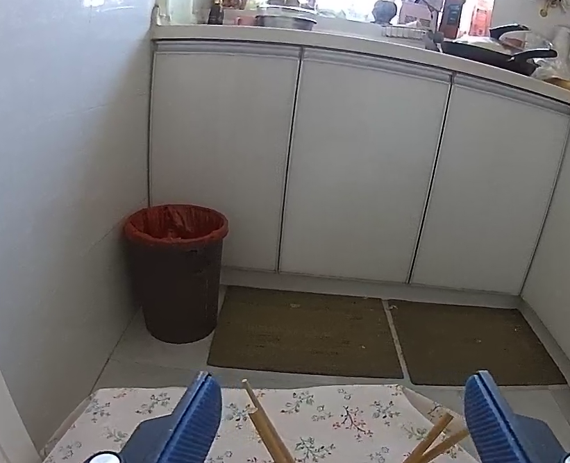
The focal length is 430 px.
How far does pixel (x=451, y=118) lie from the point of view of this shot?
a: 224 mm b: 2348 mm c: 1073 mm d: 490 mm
c
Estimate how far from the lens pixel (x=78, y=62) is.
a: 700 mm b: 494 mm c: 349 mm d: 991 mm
a
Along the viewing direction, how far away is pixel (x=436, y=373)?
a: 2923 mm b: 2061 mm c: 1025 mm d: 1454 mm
c
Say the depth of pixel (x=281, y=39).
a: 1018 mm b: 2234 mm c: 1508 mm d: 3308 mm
a
